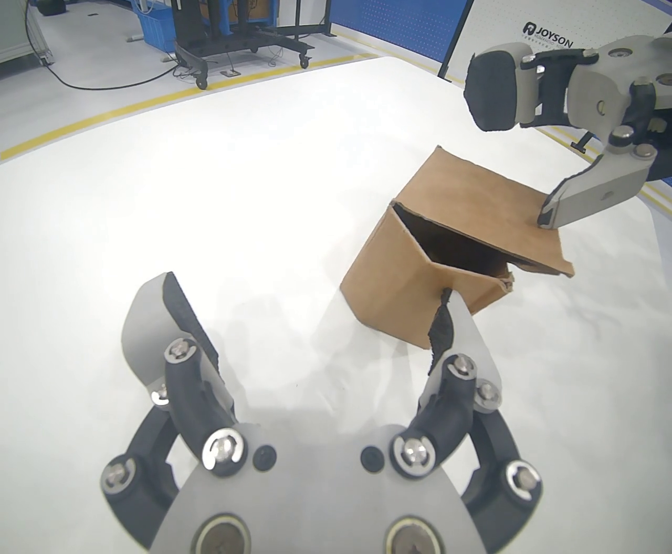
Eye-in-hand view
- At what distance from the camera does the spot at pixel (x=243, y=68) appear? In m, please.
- It's about 1.92 metres away.
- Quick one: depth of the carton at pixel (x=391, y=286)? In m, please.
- Somewhere near 0.14 metres.
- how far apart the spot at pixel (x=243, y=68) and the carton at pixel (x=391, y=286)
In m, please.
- Roughly 2.55 metres.
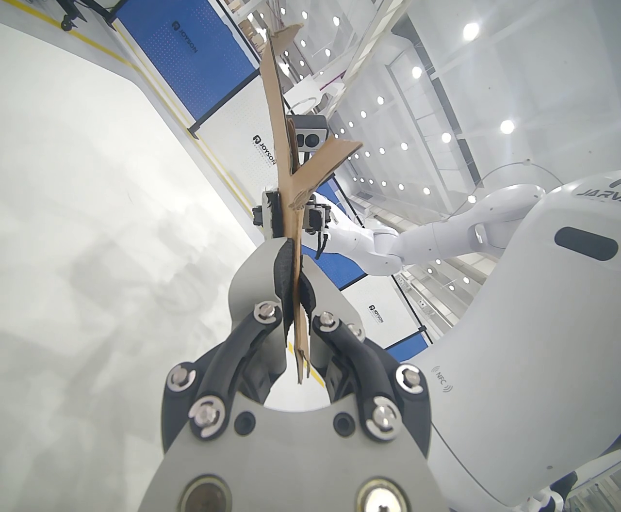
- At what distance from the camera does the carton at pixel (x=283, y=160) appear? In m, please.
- It's about 0.13 metres away.
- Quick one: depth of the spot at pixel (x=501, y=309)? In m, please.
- Somewhere near 0.29 metres.
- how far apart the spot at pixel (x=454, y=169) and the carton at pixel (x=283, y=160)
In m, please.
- Roughly 6.53 metres.
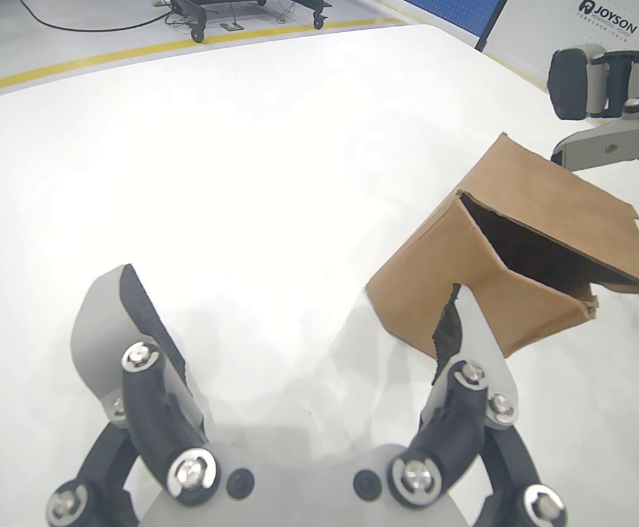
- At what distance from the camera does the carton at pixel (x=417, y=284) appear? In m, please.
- It's about 0.14 metres away.
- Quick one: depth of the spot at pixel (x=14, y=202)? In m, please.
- Somewhere near 0.15 metres.
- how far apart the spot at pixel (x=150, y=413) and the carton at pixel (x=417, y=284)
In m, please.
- Roughly 0.12 metres.
